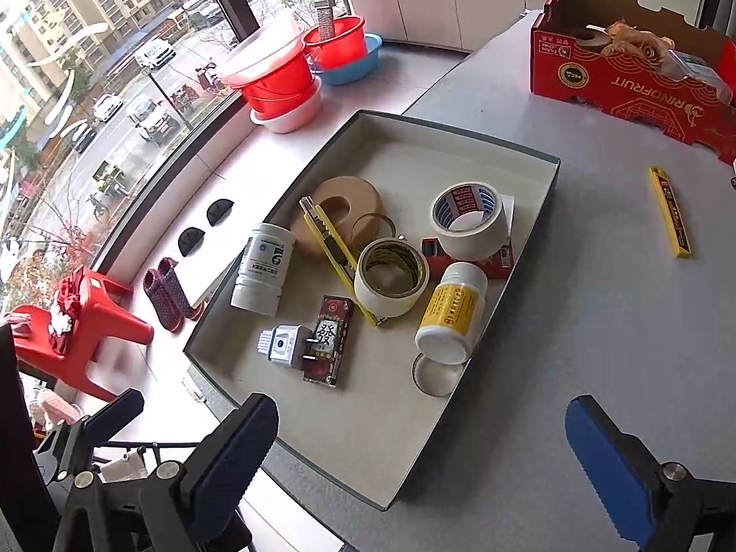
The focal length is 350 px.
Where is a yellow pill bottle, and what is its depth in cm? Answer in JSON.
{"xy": [452, 311], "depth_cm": 20.1}
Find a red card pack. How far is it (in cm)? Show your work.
Location: (327, 339)
Edges: (316, 382), (337, 296)
Size in pixels = √((337 - 316)² + (382 - 296)²) = 89 px
Real size ≈ 6.6 cm
Distance = focal length × real size / size in pixels = 350 × 6.6 / 89 = 26.0 cm
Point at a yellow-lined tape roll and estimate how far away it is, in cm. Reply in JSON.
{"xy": [391, 278], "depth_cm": 26.4}
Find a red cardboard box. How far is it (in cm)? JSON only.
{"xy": [647, 80], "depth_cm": 24.4}
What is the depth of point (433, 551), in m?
0.19
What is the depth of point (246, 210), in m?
0.83
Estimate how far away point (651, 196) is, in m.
0.26
